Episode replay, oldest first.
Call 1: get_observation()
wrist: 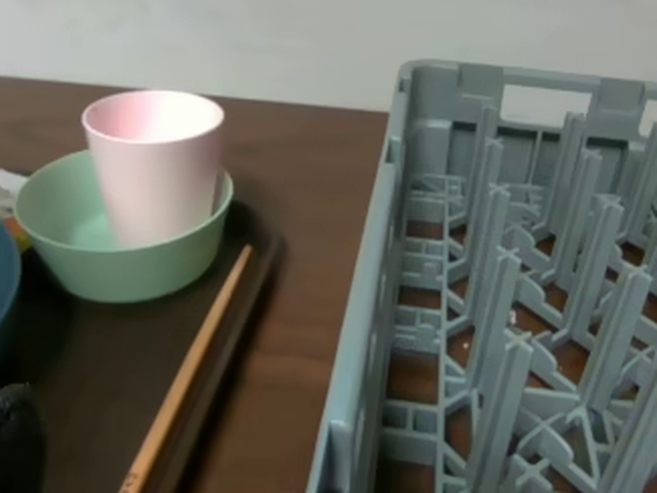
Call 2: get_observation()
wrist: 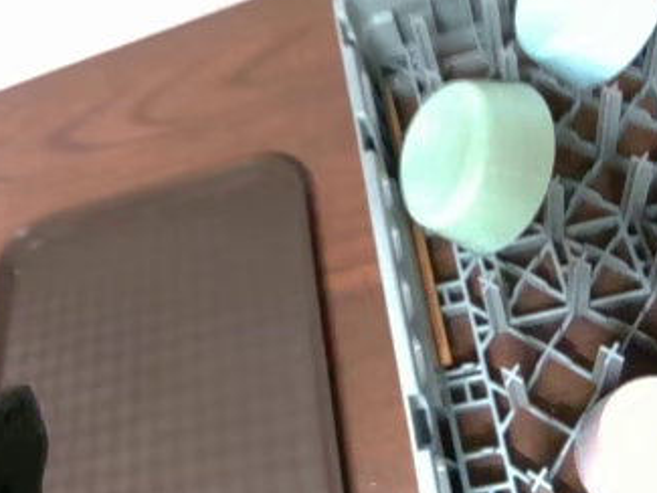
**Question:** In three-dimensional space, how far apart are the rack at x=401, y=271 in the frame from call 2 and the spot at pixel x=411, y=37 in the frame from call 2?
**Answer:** 231mm.

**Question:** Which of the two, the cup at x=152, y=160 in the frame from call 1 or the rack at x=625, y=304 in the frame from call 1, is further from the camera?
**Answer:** The cup.

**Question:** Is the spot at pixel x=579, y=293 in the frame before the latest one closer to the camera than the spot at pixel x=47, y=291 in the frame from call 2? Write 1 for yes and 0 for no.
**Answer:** 1

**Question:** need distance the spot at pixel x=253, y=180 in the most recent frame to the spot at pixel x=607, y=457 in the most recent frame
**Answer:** 353mm.

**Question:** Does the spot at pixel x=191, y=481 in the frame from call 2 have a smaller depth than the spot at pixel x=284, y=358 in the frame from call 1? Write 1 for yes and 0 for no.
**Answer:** 0

